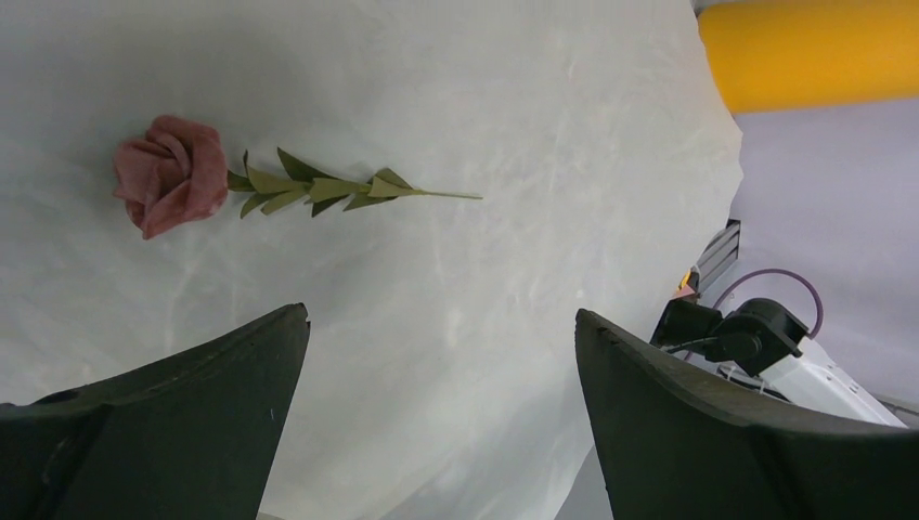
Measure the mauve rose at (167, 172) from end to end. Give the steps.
Real size ≈ 4.5 cm
Opposite edges: (114, 192), (222, 152)
Size in the image = √((222 − 114)² + (192 − 152)²) = 115 px
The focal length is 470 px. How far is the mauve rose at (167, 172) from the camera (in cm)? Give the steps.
Depth = focal length × real size ÷ size in the image = 470 × 4.5 ÷ 115 = 18.4 cm
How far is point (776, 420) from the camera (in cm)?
6.4
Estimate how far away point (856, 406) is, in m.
0.490
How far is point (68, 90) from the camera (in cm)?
18.0
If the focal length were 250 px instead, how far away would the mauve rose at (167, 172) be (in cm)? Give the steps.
Depth = focal length × real size ÷ size in the image = 250 × 4.5 ÷ 115 = 9.8 cm
